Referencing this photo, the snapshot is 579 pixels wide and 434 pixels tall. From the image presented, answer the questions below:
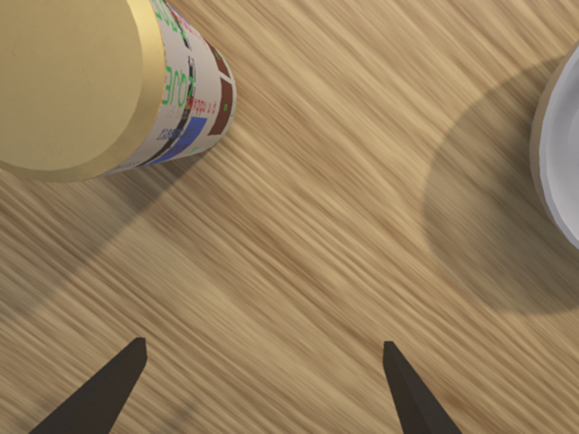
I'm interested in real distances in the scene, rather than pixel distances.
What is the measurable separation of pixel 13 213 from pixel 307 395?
0.224 meters

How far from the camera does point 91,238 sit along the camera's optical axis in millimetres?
233

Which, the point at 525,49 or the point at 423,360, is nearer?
the point at 525,49

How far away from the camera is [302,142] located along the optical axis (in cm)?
21.6

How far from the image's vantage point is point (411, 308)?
23.8 cm

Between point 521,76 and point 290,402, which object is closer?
point 521,76

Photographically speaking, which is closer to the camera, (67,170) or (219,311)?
(67,170)

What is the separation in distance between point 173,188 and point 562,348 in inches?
10.61

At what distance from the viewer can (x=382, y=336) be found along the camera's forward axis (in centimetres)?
24.4

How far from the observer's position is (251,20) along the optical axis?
20.2 centimetres

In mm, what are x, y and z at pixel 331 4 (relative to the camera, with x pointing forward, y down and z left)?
(199, -114, -23)

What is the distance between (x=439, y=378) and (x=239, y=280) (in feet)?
0.491

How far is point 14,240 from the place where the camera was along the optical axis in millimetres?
235

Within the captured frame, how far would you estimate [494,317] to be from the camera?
0.238m

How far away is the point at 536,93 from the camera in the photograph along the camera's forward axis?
207 mm

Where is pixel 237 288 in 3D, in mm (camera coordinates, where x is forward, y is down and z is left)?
(239, 46, 33)

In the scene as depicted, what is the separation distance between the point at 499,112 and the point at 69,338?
0.305 m
